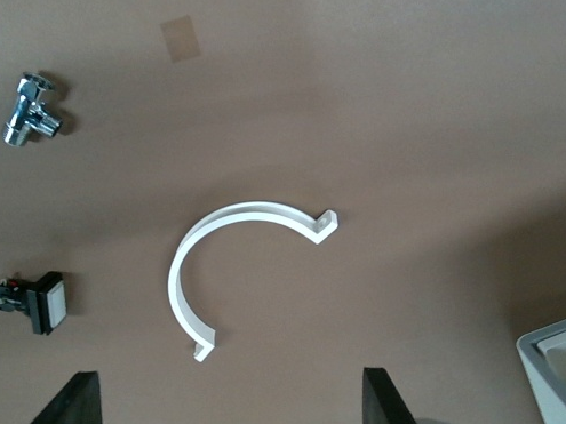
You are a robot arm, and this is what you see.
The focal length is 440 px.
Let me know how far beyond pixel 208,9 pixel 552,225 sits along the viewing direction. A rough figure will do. 10 centimetres
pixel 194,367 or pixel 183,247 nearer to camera Pixel 183,247
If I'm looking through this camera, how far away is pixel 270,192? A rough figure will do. 39 centimetres
